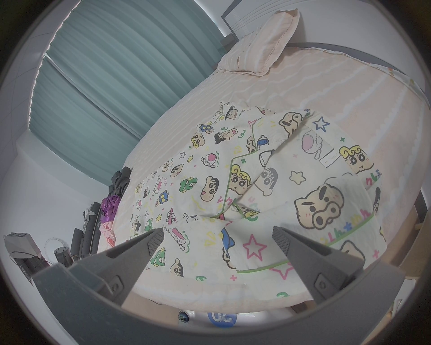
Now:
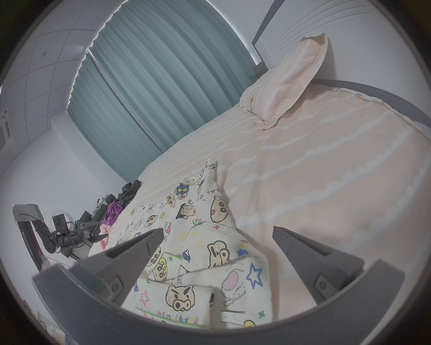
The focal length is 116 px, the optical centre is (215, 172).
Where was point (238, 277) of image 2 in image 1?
[310, 135]
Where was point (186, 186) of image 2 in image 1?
[208, 125]
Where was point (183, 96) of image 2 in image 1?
[153, 75]
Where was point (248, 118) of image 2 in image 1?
[238, 75]
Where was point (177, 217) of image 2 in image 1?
[218, 142]
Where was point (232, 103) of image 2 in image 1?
[204, 74]
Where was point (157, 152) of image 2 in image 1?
[134, 142]
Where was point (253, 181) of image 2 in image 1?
[276, 97]
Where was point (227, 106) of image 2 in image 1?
[201, 78]
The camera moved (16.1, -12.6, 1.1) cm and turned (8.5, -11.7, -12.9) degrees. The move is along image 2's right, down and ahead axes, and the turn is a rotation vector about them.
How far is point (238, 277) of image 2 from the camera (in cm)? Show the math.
Same point in image 1: (310, 135)
Lens distortion: too large to triangulate
Estimated depth: about 10.8 cm
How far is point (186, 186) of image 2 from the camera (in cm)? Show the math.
Same point in image 1: (208, 125)
Lens distortion: small
With the camera's turn undone = (208, 125) rotated by (-8.5, 11.7, 12.9) degrees = (240, 146)
Parallax in x = 240 - 186 = 54 px
Pixels from centre = 240 - 215 = 25 px
Depth = (focal length * move right - pixels from centre * move ahead) / parallax = (116 * 16.1 - 25 * 1.1) / 54 = (1867.6 - 27.5) / 54 = 1840.1 / 54 = 34.1 cm
